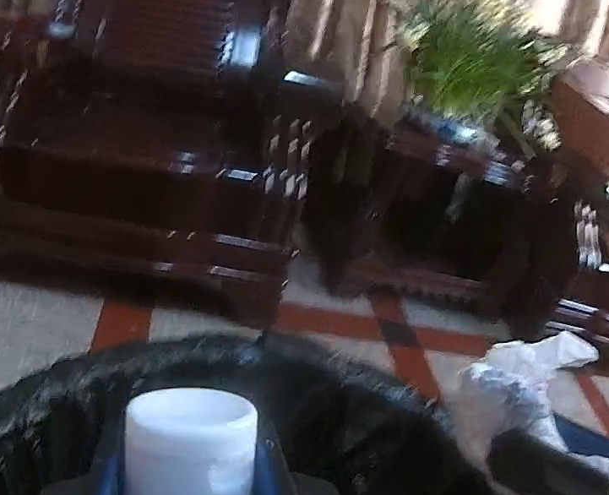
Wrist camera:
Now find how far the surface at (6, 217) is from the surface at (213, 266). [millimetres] Approximately 469 millimetres
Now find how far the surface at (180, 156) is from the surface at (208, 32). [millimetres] Approximately 584 millimetres
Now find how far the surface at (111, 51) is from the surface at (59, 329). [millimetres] Approximately 873 millimetres
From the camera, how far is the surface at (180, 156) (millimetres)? Approximately 1074 millimetres
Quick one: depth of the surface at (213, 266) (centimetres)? Approximately 110.3 centimetres
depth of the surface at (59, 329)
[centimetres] Approximately 99.0 centimetres
